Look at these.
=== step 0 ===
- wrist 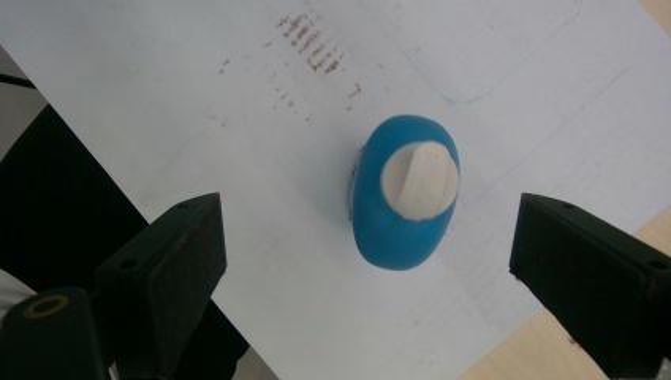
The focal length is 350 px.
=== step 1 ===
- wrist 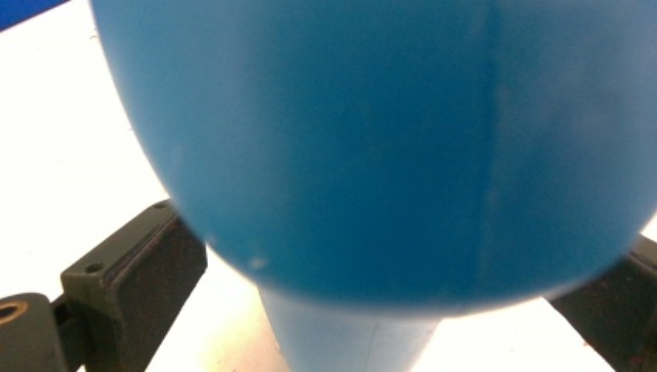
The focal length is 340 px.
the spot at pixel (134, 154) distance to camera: 215 mm.
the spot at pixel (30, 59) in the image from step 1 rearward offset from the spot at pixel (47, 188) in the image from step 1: 74 mm.
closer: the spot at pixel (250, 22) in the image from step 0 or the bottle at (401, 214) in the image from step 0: The bottle at (401, 214) in the image from step 0.
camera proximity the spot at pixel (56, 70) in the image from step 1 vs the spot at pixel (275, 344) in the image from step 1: The spot at pixel (275, 344) in the image from step 1.
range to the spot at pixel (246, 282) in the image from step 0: 342 mm.
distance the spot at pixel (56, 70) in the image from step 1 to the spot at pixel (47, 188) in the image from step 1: 124 mm.
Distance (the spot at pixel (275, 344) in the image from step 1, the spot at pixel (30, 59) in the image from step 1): 307 mm.
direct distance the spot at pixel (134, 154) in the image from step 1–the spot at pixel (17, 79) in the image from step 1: 139 mm.
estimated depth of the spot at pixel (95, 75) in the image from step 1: 262 mm.
